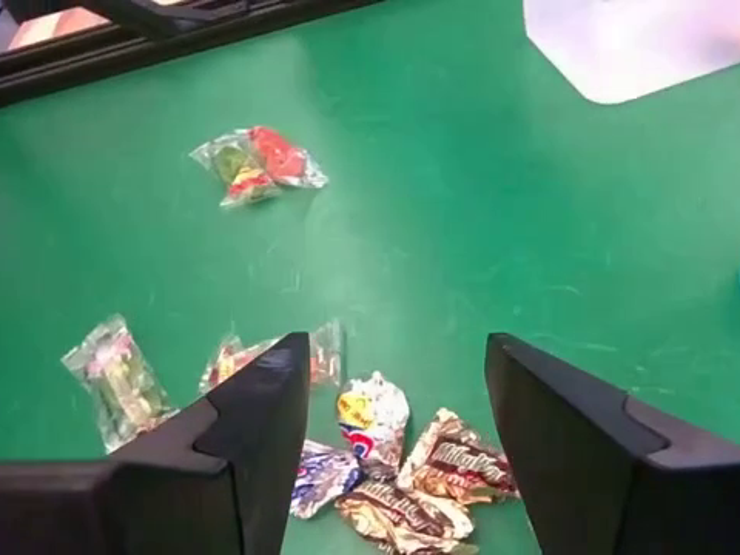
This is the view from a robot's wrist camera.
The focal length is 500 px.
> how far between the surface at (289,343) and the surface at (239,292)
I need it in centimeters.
19.0 cm
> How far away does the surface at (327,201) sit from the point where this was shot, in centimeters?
30.8 cm
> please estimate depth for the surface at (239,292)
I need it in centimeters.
27.9 cm
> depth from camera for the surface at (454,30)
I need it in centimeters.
39.0 cm
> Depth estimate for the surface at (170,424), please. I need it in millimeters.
66 mm
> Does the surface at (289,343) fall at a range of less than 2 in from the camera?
no
